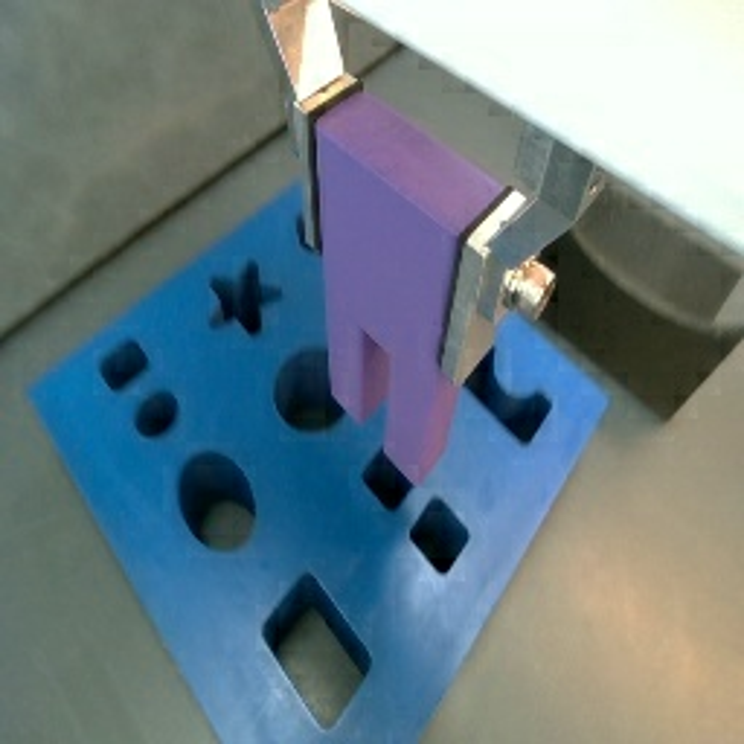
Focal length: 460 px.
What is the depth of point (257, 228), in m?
0.298
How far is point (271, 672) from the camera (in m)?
0.186
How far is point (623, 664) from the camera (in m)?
0.241
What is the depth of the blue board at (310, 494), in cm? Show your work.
Physical size ≈ 23.7 cm
Edge pixels: (73, 356), (495, 602)
Apparent size = √((495 − 73)² + (602 − 356)²) = 488 px
Depth = focal length × physical size / apparent size = 460 × 23.7 / 488 = 22.3 cm
